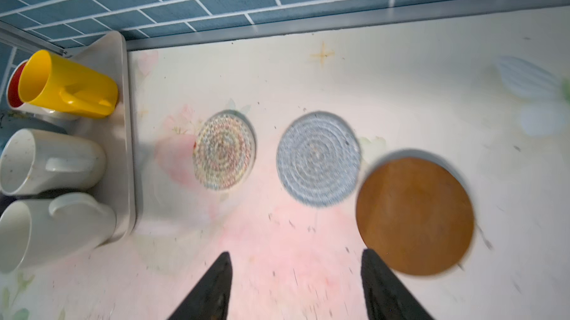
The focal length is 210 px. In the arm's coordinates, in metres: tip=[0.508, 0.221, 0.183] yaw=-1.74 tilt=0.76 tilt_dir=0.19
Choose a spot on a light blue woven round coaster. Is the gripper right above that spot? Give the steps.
Light blue woven round coaster: pixel (317, 151)
Going straight down, the gripper lands at: (338, 218)
Gap right in the picture ≈ -0.021 m
Gap up in the picture ≈ 0.076 m
Picture right, in the arm's axes = (cos(yaw), sin(yaw)) = (cos(-1.74), sin(-1.74)) = (-0.168, -0.986)
Picture up, in the arm's axes = (-sin(yaw), cos(yaw)) = (0.986, -0.168)
Move = gap right × picture right + gap up × picture up = -0.021 × (-0.168, -0.986) + 0.076 × (0.986, -0.168) = (0.078, 0.008) m
Goal = tip + move = (0.508, 0.221) + (0.078, 0.008) = (0.586, 0.229) m
Length of the move = √(0.078² + 0.008²) = 0.078 m
Lined up (within 0.02 m)? 0.078 ≥ 0.02, so no
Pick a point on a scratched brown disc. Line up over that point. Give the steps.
Scratched brown disc: pixel (414, 206)
Going straight down, the gripper lands at: (338, 218)
Gap right in the picture ≈ 0.080 m
Gap up in the picture ≈ 0.015 m
Picture right, in the arm's axes = (cos(yaw), sin(yaw)) = (cos(-1.74), sin(-1.74)) = (-0.168, -0.986)
Picture up, in the arm's axes = (-sin(yaw), cos(yaw)) = (0.986, -0.168)
Move = gap right × picture right + gap up × picture up = 0.080 × (-0.168, -0.986) + 0.015 × (0.986, -0.168) = (0.001, -0.081) m
Goal = tip + move = (0.508, 0.221) + (0.001, -0.081) = (0.509, 0.140) m
Length of the move = √(0.001² + (-0.081)²) = 0.081 m
Lined up before the move (within 0.02 m)? 0.081 ≥ 0.02, so no
